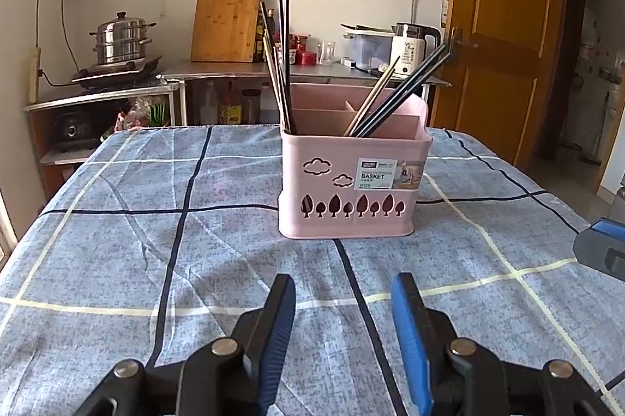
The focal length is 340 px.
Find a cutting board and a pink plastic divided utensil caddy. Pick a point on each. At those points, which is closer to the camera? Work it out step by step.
Cutting board: at (226, 10), depth: about 133.3 cm
Pink plastic divided utensil caddy: at (344, 187), depth: about 32.5 cm
Depths: 32.5 < 133.3
Answer: pink plastic divided utensil caddy
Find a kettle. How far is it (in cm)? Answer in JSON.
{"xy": [408, 44], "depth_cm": 124.9}
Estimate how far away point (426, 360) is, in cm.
7.4
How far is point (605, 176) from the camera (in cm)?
227.4
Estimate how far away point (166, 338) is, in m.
0.206
